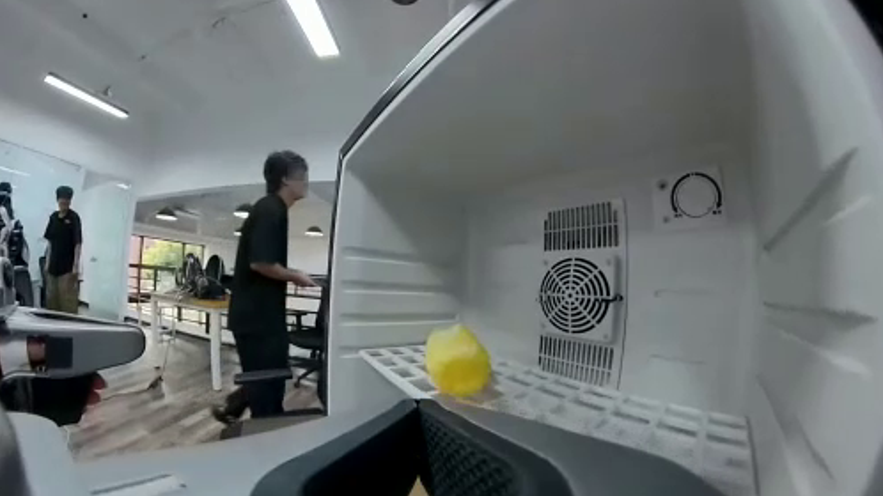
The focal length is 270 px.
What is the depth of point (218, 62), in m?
2.460
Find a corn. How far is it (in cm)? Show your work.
Location: (458, 358)
Opposite edges: (424, 361), (490, 361)
Apparent size = 490 - 424 = 66 px
Physical size: about 4.9 cm
Distance = focal length * physical size / apparent size = 270 * 4.9 / 66 = 20.0 cm
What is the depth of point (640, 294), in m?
0.210
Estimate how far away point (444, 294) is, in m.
0.389
